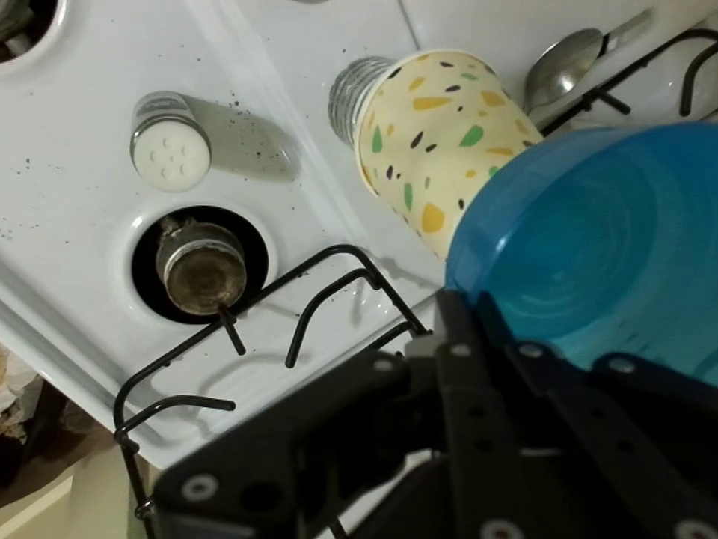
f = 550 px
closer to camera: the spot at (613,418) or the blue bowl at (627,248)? The closer one is the spot at (613,418).
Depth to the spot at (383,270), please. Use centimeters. It's roughly 45.5 centimeters from the lens.
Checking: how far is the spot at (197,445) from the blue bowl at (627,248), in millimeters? roughly 397 millimeters
